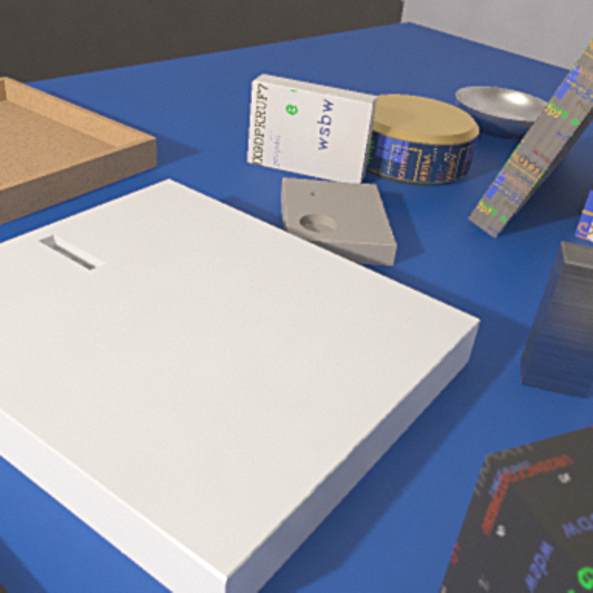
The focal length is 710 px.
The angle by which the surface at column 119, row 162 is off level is 90 degrees.
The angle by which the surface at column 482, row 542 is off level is 90 degrees.
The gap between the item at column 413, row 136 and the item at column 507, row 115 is 0.043 m.
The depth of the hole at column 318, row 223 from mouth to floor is 0.006 m.
